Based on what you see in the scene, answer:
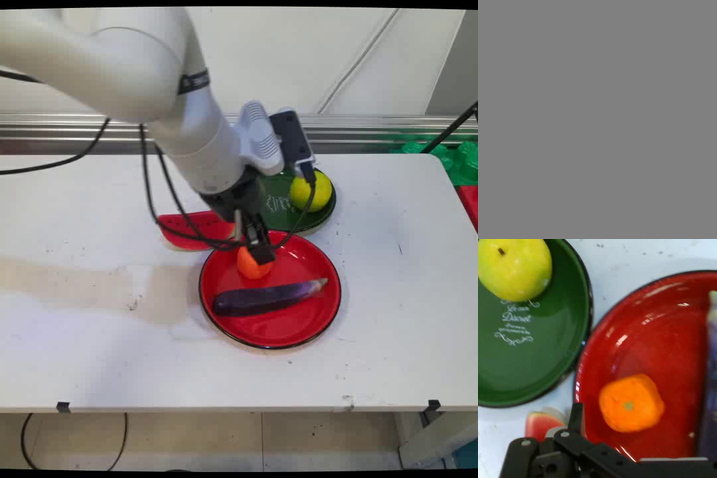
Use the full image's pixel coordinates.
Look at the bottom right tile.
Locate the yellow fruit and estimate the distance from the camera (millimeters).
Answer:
(512, 266), 316 millimeters

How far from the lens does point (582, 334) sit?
0.32 meters

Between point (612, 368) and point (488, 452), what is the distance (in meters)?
0.19

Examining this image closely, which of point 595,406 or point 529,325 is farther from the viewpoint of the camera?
point 529,325

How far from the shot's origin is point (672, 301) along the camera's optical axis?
1.037 ft

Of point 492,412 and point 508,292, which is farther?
point 492,412

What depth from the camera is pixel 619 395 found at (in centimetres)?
29.2

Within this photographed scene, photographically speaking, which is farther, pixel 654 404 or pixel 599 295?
pixel 599 295

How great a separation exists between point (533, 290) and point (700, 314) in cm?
18.4

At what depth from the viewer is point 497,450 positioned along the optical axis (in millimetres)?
372

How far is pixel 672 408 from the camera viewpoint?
0.32 m

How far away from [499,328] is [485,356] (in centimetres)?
4.0

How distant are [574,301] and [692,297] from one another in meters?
0.13

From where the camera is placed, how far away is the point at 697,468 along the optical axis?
10.3cm

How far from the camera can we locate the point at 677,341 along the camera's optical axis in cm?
32.7

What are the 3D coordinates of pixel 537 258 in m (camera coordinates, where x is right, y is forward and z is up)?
(-0.064, 0.323, 0.107)

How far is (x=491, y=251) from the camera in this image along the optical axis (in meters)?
0.32

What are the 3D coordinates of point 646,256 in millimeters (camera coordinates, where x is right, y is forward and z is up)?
(56, 350, 118)
